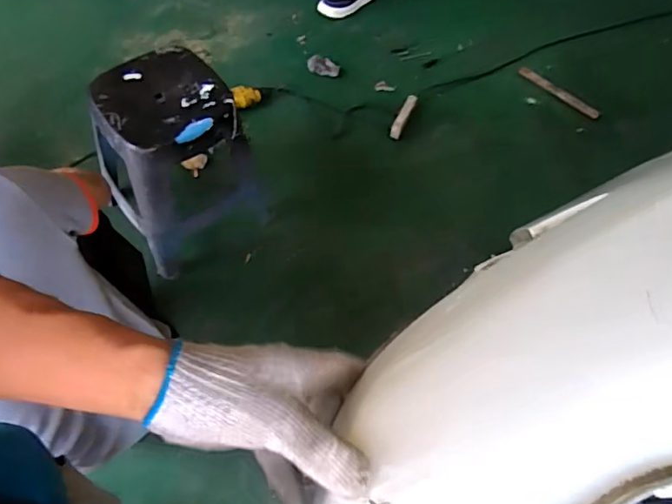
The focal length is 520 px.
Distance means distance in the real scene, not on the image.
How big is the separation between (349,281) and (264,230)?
0.294m

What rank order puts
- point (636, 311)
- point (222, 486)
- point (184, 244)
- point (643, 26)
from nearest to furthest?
point (636, 311) → point (222, 486) → point (184, 244) → point (643, 26)

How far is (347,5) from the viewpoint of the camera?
7.087 ft

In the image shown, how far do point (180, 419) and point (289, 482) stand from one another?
108mm

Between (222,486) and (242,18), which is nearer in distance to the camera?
(222,486)

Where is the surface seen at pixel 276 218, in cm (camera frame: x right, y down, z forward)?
(-19.8, -10.9, 164.0)

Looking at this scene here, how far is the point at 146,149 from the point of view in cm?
112.6

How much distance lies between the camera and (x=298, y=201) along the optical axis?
168.9 centimetres

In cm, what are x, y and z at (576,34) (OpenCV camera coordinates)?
(97.1, -89.3, 223.9)

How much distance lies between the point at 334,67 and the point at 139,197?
1030 millimetres

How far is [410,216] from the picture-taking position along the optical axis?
1.665m

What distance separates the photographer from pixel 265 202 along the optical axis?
1.668m

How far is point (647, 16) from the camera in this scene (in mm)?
2359

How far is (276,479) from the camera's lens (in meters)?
0.362

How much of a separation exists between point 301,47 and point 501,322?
6.221 ft

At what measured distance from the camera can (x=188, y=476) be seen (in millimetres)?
1175

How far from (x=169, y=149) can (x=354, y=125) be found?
2.701ft

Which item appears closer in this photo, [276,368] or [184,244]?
[276,368]

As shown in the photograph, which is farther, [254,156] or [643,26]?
[643,26]

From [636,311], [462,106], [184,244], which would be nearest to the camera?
[636,311]

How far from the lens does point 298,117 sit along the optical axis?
1.833 meters

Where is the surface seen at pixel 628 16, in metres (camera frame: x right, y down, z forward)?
(1.220, -0.997, 2.336)

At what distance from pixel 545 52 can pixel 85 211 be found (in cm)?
191.1
